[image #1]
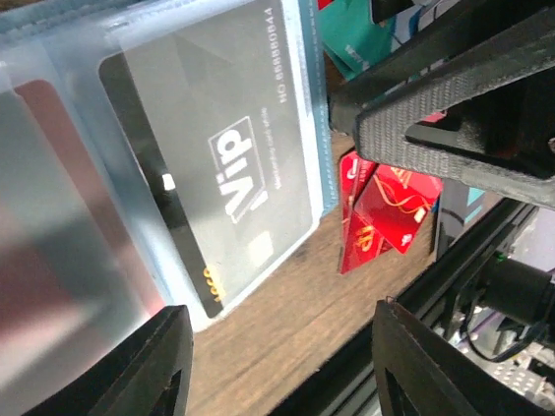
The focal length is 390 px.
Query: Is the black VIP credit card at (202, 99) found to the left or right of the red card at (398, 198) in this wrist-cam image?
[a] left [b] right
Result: [a] left
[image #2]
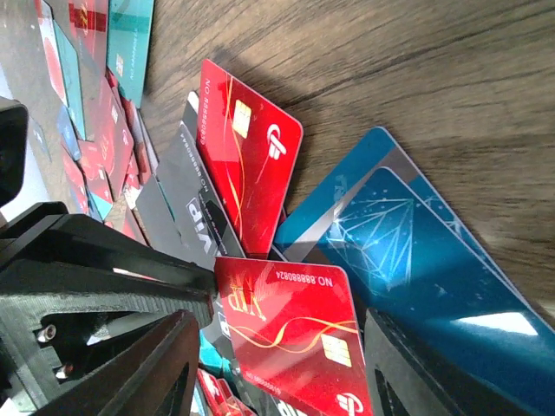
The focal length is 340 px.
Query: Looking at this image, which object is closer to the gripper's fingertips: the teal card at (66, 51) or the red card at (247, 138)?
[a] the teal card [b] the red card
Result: [b] the red card
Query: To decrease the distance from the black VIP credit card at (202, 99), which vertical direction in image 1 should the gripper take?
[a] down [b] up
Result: [b] up
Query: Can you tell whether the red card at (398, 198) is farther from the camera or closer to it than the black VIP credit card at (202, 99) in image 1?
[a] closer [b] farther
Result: [b] farther
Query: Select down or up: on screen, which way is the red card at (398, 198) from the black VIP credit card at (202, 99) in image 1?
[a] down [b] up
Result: [a] down
